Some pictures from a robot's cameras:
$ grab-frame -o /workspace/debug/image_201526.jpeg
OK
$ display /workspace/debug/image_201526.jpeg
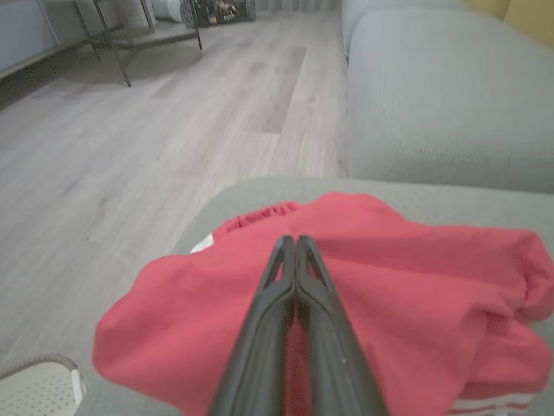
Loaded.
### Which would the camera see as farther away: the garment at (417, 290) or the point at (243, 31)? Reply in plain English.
Comparing how far the garment at (417, 290) and the point at (243, 31) are from the camera, the farther is the point at (243, 31).

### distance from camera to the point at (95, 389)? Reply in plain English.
Along the camera's viewing axis, the point at (95, 389) is 20 cm out.

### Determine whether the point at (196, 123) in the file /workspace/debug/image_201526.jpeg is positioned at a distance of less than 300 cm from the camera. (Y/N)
Y

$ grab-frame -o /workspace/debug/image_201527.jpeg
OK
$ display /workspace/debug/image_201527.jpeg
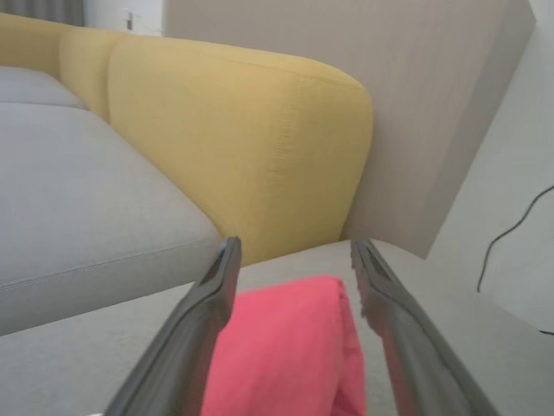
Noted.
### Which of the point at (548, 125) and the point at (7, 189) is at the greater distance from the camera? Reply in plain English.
Of the point at (548, 125) and the point at (7, 189), the one farther from the camera is the point at (548, 125).

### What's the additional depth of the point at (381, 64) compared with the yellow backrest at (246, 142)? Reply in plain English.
With the yellow backrest at (246, 142) set to zero depth, the point at (381, 64) sits at 11 cm.

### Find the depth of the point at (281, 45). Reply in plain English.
The depth at the point at (281, 45) is 90 cm.

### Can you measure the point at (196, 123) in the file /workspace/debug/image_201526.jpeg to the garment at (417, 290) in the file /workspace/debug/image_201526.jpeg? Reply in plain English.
The vector from the point at (196, 123) in the file /workspace/debug/image_201526.jpeg to the garment at (417, 290) in the file /workspace/debug/image_201526.jpeg has a length of 128 cm.

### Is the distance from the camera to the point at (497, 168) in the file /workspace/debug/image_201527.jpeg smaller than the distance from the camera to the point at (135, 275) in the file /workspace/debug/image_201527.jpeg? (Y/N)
N

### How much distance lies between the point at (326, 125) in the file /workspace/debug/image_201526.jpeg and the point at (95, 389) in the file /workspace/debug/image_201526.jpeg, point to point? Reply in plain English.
The point at (326, 125) in the file /workspace/debug/image_201526.jpeg and the point at (95, 389) in the file /workspace/debug/image_201526.jpeg sit about 115 cm from each other.

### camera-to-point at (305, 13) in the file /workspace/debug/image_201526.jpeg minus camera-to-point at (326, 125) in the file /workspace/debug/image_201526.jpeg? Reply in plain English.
Relative to the point at (326, 125) in the file /workspace/debug/image_201526.jpeg, the point at (305, 13) in the file /workspace/debug/image_201526.jpeg is further back by 173 cm.

